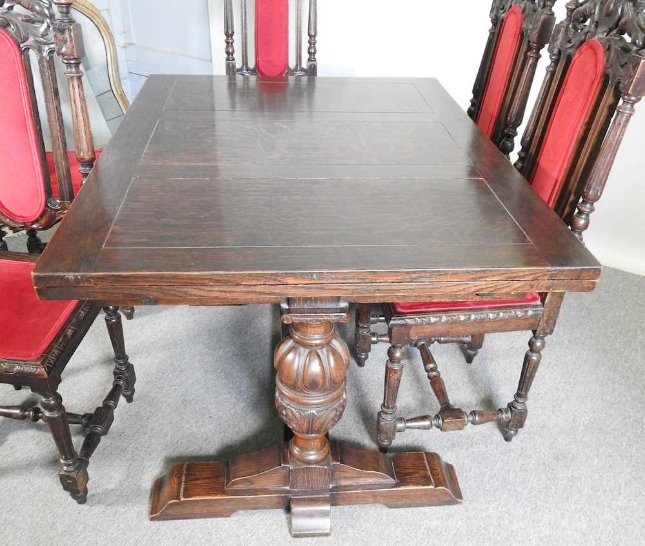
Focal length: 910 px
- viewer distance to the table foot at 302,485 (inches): 72.9
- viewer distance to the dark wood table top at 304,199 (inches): 66.8
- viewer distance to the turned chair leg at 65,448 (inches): 71.2
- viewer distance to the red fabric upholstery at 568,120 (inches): 73.3
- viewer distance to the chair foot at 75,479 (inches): 72.6
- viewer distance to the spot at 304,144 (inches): 75.9
